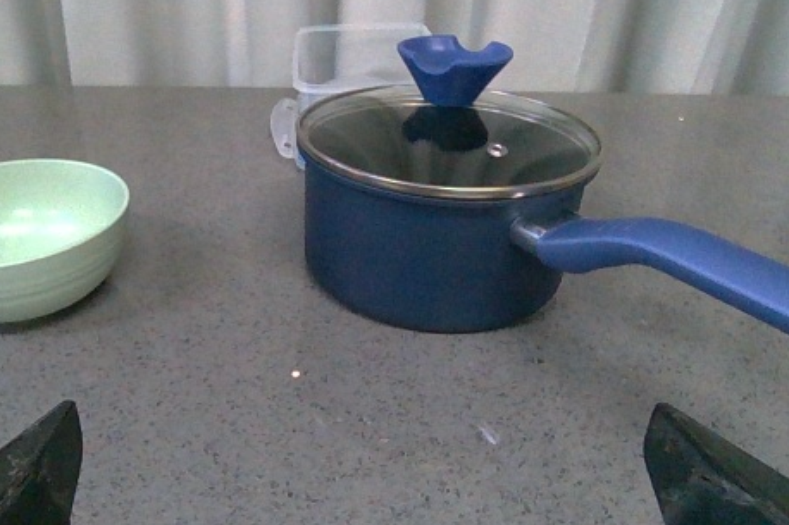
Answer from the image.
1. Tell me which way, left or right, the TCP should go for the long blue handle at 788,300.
Right!
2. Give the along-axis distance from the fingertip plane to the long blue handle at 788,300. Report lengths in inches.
5 inches or so.
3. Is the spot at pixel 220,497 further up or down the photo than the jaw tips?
In the photo, the spot at pixel 220,497 appears further down.
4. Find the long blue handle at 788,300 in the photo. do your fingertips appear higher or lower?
In the photo, the fingertips appear lower than the long blue handle at 788,300.
